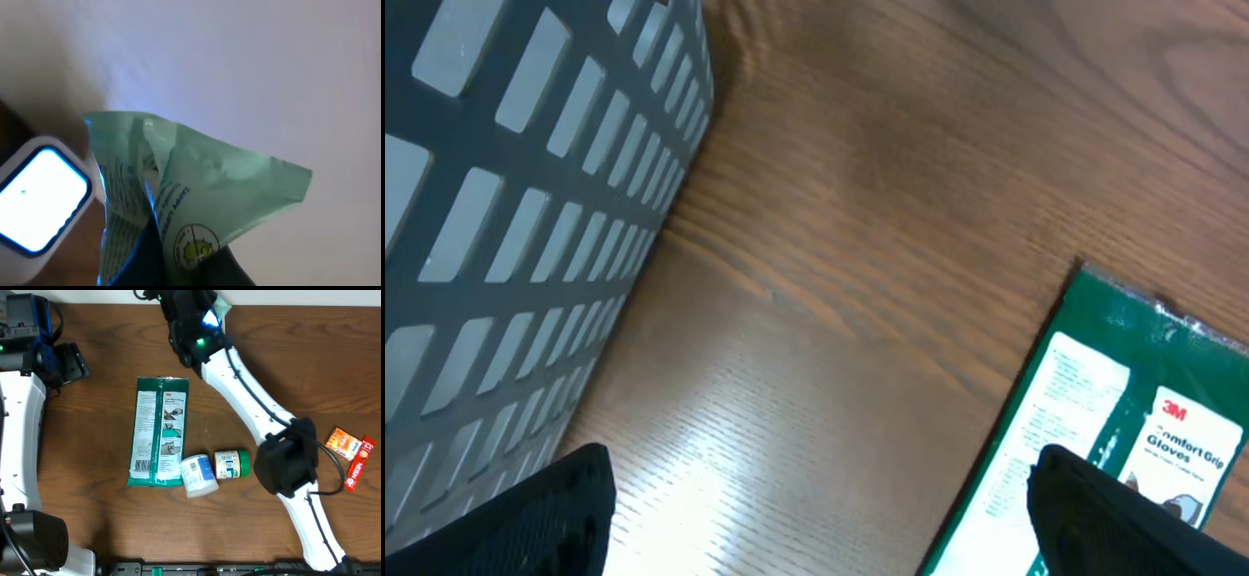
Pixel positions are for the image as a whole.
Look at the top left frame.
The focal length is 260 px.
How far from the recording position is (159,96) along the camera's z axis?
0.797 feet

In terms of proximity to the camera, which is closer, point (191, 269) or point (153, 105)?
point (191, 269)

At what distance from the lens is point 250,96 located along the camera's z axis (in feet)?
0.742

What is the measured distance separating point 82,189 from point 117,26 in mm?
155

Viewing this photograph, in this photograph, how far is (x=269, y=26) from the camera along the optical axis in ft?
0.623

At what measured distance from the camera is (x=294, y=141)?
0.831 ft

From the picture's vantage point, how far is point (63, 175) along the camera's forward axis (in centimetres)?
23.4

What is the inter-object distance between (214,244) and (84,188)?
8.29 inches

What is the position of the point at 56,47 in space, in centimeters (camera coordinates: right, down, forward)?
(-12.3, -8.8, 22.7)

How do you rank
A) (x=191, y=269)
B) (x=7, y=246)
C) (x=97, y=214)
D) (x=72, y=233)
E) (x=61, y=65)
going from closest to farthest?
(x=191, y=269) < (x=7, y=246) < (x=61, y=65) < (x=72, y=233) < (x=97, y=214)

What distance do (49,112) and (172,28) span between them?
0.578 ft

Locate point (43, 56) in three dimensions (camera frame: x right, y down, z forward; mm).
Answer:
(-140, -82, 236)

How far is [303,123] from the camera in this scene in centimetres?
23.8

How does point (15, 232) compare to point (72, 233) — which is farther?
point (72, 233)

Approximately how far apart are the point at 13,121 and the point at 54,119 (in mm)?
50

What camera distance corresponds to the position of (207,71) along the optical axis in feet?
0.712

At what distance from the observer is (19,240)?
8.15 inches
